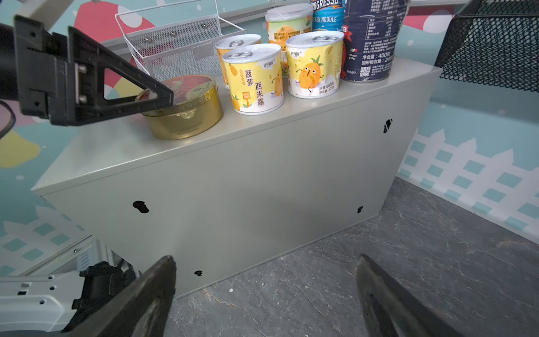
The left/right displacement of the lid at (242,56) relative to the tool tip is 2.4 cm to the left.
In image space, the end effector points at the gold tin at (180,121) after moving up.
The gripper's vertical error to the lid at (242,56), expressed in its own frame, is 9.0 cm up.
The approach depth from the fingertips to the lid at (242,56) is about 19.9 cm.
